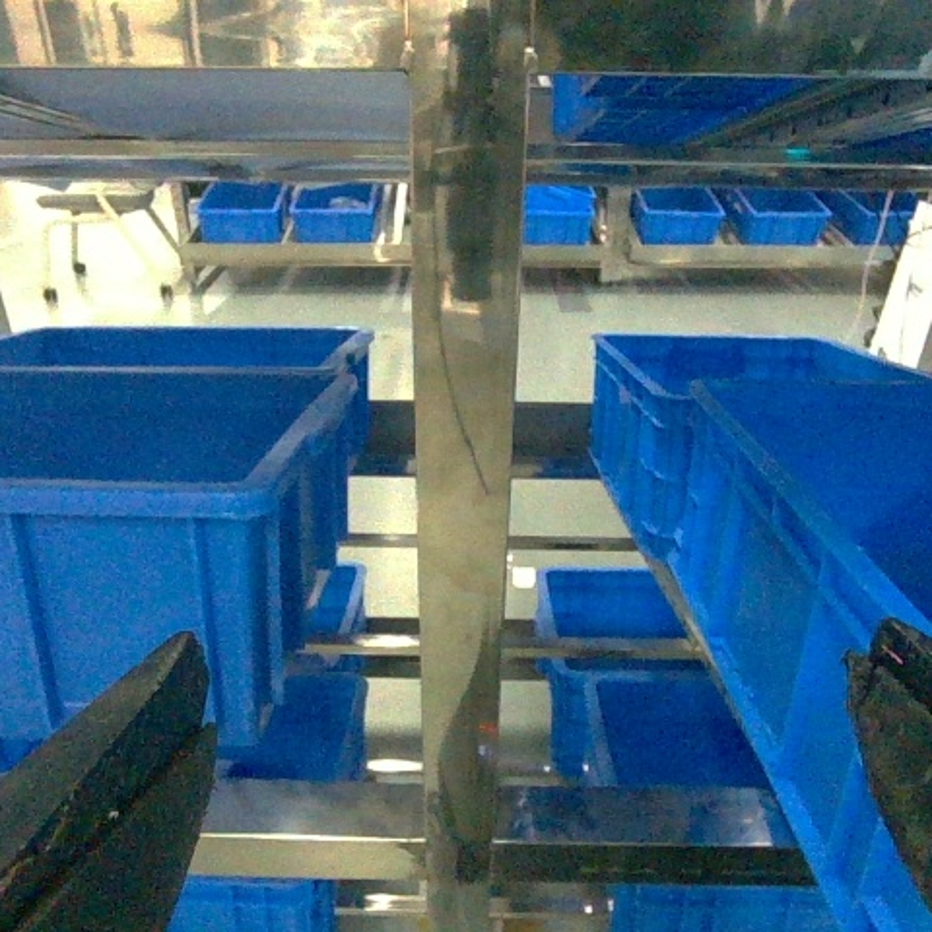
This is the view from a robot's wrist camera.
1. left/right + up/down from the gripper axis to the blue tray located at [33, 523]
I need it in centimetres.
24.0 centimetres to the left, 16.1 centimetres down.
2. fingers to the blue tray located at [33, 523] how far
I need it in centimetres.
40.1 centimetres.
